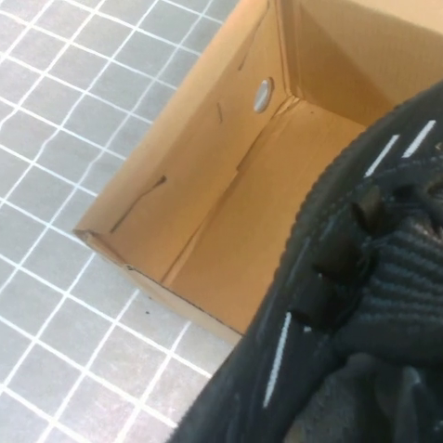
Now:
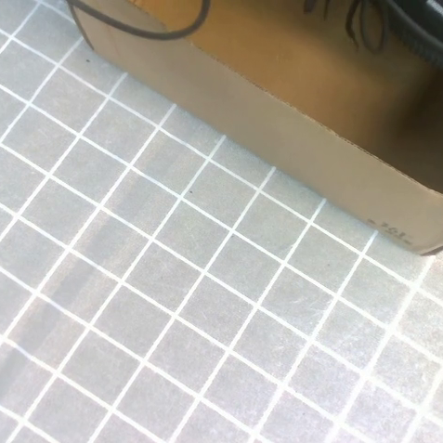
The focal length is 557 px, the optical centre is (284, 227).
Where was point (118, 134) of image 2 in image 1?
[181, 398]
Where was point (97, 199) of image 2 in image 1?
out of view
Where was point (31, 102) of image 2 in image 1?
[87, 368]
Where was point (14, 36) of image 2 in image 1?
[70, 292]
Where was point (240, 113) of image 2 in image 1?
hidden
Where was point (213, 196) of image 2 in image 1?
out of view
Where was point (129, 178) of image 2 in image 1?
out of view
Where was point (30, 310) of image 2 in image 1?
out of view
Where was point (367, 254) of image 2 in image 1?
out of view
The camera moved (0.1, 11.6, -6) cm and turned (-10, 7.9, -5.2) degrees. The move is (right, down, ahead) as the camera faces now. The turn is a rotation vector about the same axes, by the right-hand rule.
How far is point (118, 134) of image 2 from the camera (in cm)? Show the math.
Same point in image 1: (181, 398)
Lens distortion: small
Without the rotation = (181, 398) rotated by (10, -7.9, 5.2) degrees = (93, 287)
Shift in y = 287 - 134 = 153 px
Pixels from centre = 287 - 227 = 60 px
Depth = (focal length × move down - pixels from centre × move ahead) / shift = (557 × 11.6 - 60 × (-6)) / 153 = (6461.2 - (-360)) / 153 = 6821.2 / 153 = 44.6 cm
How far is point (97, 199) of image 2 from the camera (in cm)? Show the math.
Same point in image 1: out of view, so can't triangulate
Depth ≈ 43.9 cm
